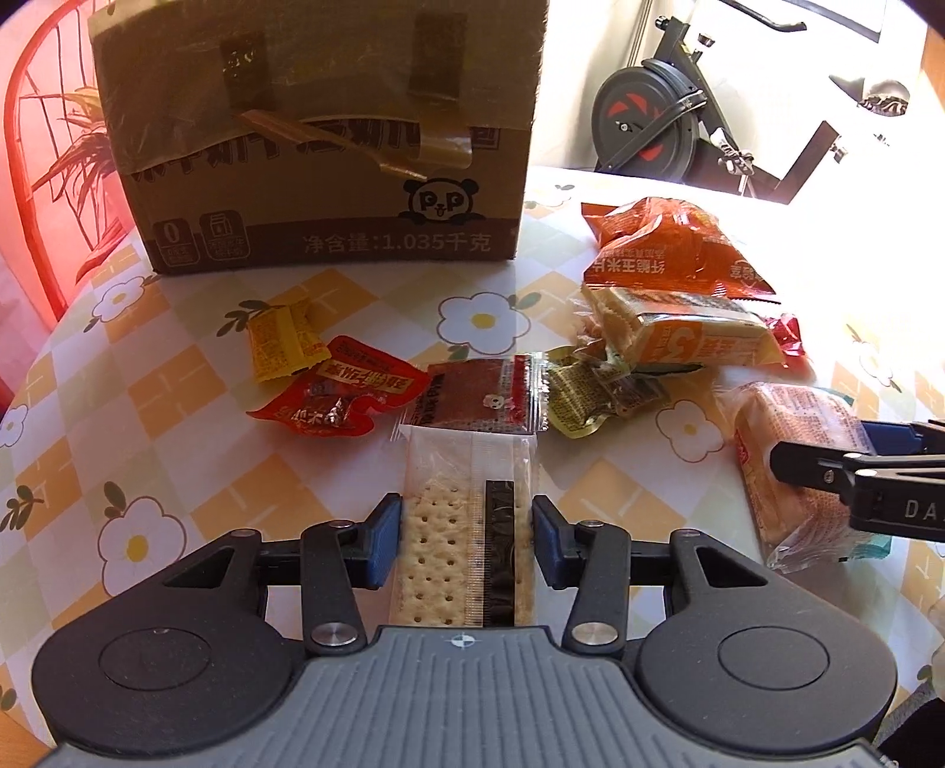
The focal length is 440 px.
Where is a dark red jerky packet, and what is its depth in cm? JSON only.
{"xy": [479, 396], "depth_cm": 20.0}
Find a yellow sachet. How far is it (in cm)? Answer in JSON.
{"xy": [284, 346], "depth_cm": 23.0}
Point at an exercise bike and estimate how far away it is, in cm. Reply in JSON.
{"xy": [668, 119], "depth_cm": 104.2}
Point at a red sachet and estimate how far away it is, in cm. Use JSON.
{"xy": [343, 396], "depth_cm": 21.5}
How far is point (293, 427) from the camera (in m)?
0.196
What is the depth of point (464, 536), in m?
0.136
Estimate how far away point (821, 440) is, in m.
0.163
